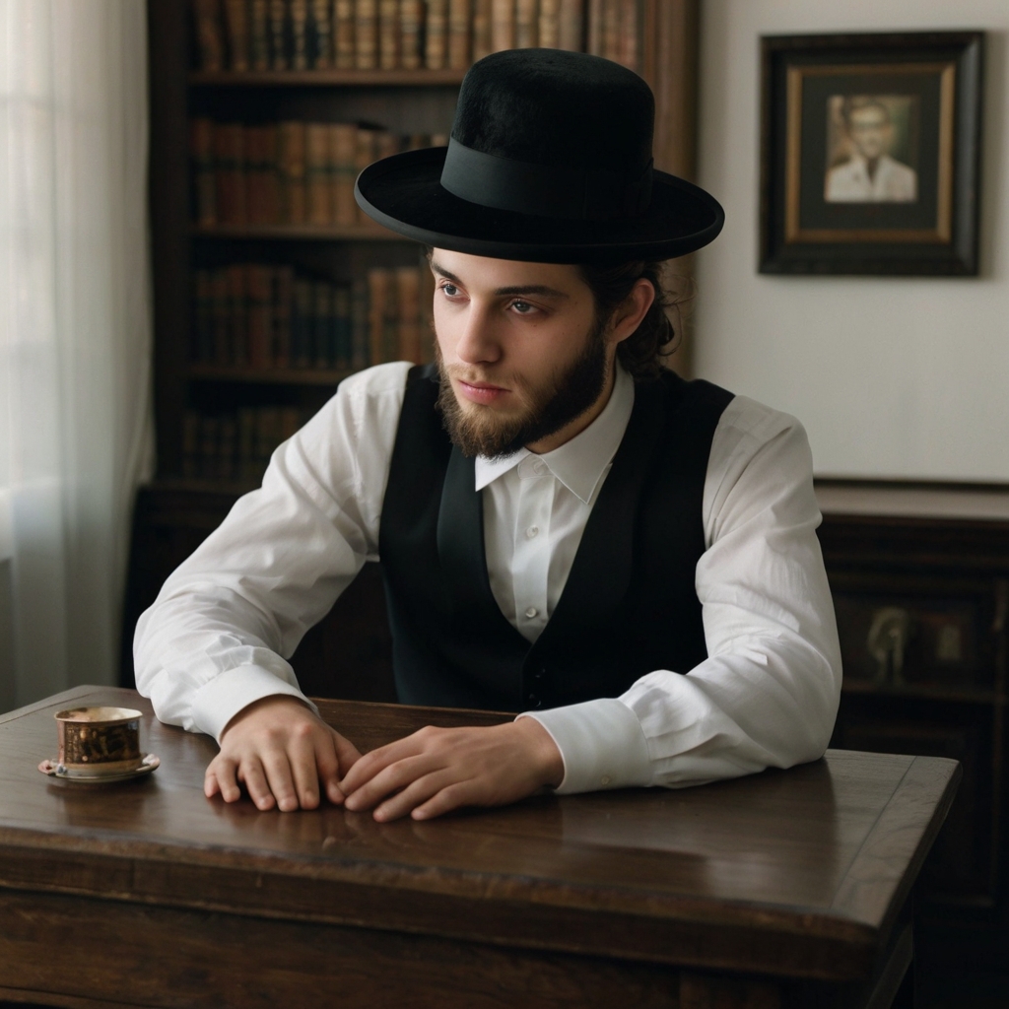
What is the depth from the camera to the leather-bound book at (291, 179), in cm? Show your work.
Edge pixels: (292, 121), (292, 224)
Real span across the line of sight ≈ 26.7 cm
Span in the image = 224 - 121 = 103 px
Focal length ≈ 1350 px
Depth = focal length · real span / span in the image = 1350 · 26.7 / 103 = 350.0 cm
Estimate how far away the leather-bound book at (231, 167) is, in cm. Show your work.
Edge pixels: (228, 123), (232, 223)
Real span across the line of sight ≈ 26.1 cm
Span in the image = √((232 - 228)² + (223 - 123)²) = 100 px
Depth = focal length · real span / span in the image = 1350 · 26.1 / 100 = 352.4 cm
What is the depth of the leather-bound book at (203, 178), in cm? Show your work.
Edge pixels: (201, 117), (206, 225)
Real span across the line of sight ≈ 27.9 cm
Span in the image = √((206 - 201)² + (225 - 117)²) = 108 px
Depth = focal length · real span / span in the image = 1350 · 27.9 / 108 = 348.8 cm
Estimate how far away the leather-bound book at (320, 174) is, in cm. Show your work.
Edge pixels: (317, 123), (319, 225)
Real span across the line of sight ≈ 26.4 cm
Span in the image = √((319 - 317)² + (225 - 123)²) = 102 px
Depth = focal length · real span / span in the image = 1350 · 26.4 / 102 = 349.4 cm
